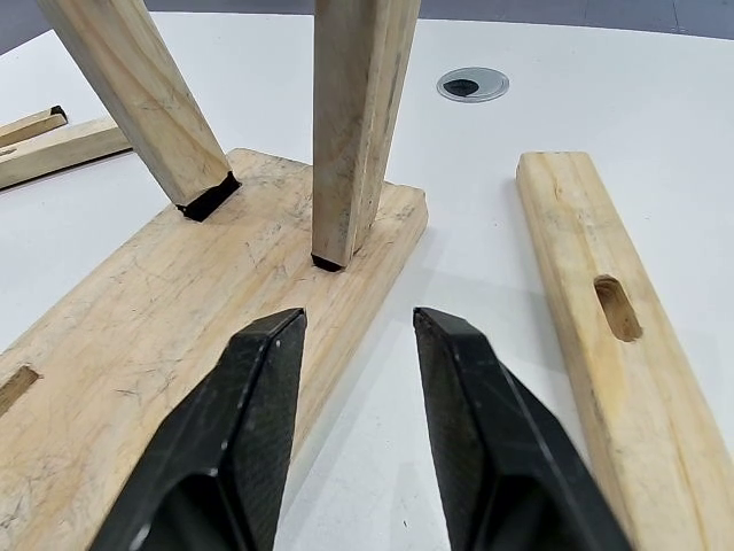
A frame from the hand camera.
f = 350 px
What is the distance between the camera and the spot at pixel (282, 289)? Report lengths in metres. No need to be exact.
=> 0.16 metres.
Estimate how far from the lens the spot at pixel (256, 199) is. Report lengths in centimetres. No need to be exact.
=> 20 centimetres.
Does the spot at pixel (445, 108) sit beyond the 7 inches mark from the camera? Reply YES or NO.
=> YES.
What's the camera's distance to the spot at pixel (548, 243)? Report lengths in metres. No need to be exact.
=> 0.17 metres.
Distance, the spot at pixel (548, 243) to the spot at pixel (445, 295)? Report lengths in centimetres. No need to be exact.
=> 5 centimetres.
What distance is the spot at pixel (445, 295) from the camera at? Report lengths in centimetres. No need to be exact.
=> 18 centimetres.
